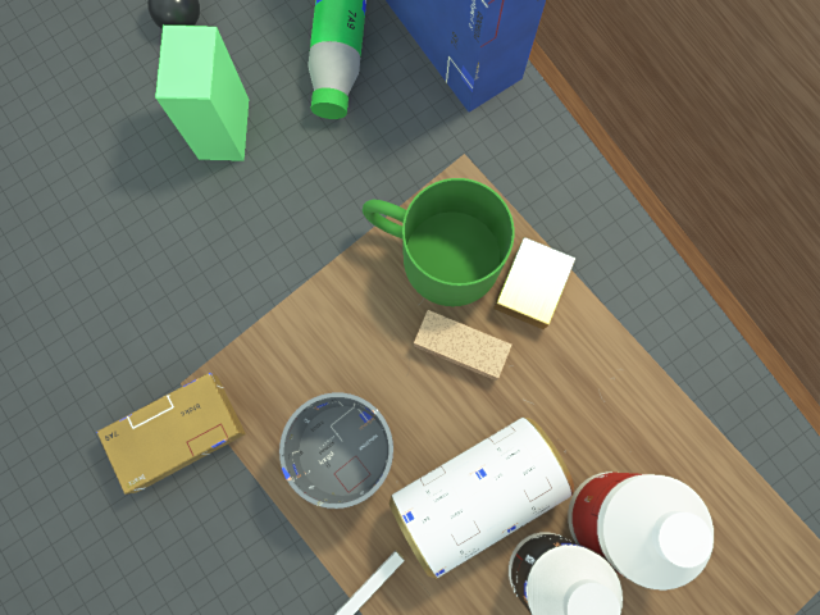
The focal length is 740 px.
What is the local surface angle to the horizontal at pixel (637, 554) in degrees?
Roughly 54 degrees

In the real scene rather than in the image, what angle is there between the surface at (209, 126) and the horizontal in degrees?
Roughly 90 degrees

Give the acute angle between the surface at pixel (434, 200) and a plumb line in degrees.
Roughly 0 degrees

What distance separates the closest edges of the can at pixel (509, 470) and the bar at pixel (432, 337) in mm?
Roughly 36 mm

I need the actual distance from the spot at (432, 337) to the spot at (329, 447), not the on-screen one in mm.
Roughly 117 mm

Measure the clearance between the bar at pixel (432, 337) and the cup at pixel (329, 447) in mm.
Roughly 60 mm

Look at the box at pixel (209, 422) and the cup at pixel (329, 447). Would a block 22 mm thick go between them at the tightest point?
Yes

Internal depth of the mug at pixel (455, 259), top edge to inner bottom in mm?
Roughly 72 mm

